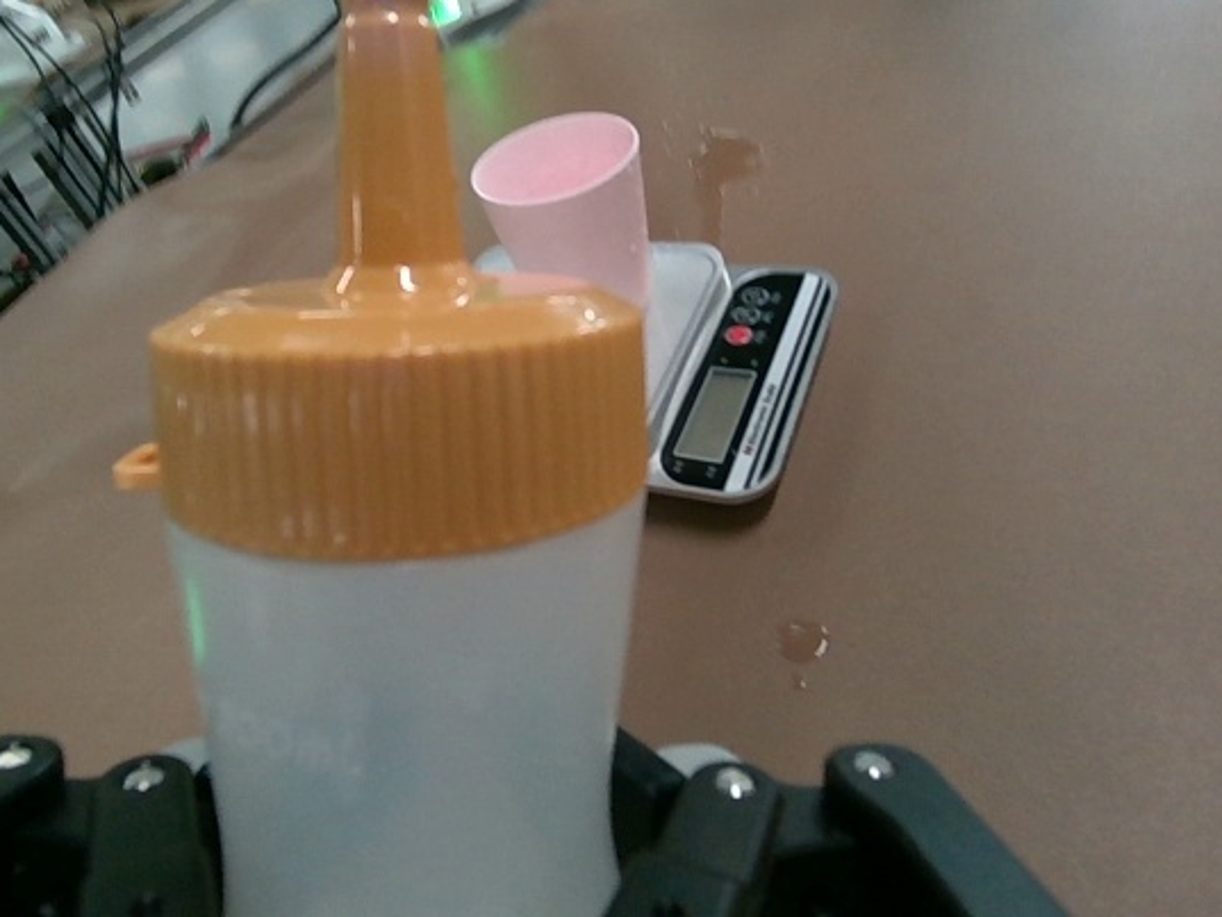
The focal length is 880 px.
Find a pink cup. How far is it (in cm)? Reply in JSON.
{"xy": [590, 235], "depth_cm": 37.3}
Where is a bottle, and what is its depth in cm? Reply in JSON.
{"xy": [397, 463], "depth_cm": 7.3}
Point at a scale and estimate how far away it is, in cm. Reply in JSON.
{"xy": [736, 335], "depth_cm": 41.4}
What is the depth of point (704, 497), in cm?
35.8
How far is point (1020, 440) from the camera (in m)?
0.352
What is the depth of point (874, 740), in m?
0.287
